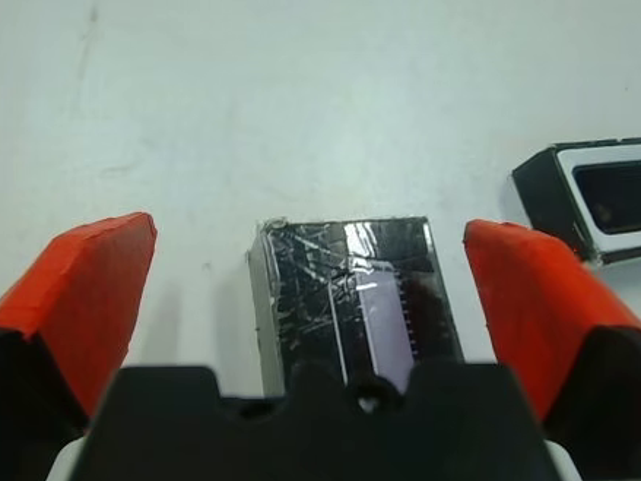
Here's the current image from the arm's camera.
camera range to the spot at pixel (139, 196) (inches) ... 7.2
farther one between the spot at pixel (281, 315) and the spot at pixel (210, 424) ... spot at pixel (281, 315)
the spot at pixel (589, 411) vs the spot at pixel (193, 130) nearer ... spot at pixel (589, 411)
farther from camera (the spot at pixel (416, 107) vs the spot at pixel (89, 206)) ... spot at pixel (416, 107)
